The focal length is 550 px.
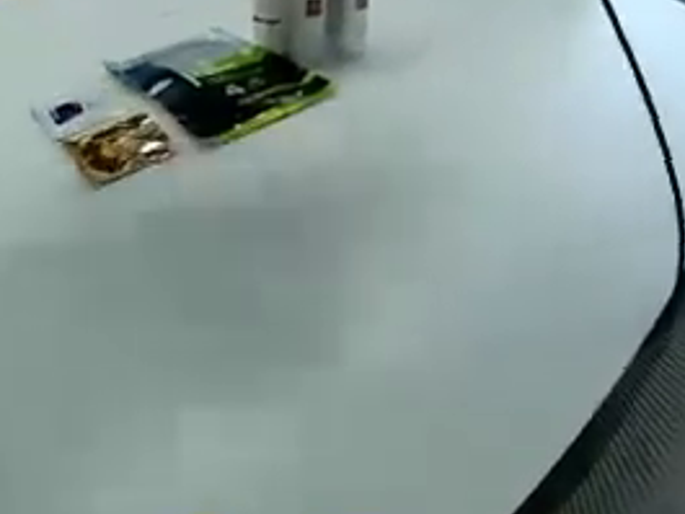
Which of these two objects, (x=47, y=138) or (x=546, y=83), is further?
(x=546, y=83)

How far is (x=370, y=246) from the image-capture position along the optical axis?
277 mm

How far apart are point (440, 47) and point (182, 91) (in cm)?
24.1

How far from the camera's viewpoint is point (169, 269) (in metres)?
0.25

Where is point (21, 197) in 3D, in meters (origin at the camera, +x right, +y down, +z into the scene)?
(-0.190, -0.038, 0.284)

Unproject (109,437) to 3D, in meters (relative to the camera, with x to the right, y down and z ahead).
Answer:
(-0.089, 0.071, 0.190)

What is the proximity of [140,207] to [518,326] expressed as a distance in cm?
20.6

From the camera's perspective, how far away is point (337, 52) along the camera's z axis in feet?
1.37

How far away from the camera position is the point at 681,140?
41.3 centimetres

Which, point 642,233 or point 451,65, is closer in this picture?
point 642,233

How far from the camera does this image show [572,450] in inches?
8.29

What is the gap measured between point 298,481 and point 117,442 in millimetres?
72

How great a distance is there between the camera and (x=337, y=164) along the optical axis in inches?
12.78

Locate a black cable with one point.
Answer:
(634, 78)

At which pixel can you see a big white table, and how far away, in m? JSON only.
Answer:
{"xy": [210, 337], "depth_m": 0.229}

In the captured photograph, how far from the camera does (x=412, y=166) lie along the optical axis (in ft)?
1.08

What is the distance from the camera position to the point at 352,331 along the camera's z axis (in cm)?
23.9

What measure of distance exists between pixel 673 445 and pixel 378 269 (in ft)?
0.56

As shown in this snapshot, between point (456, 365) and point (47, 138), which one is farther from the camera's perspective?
point (47, 138)
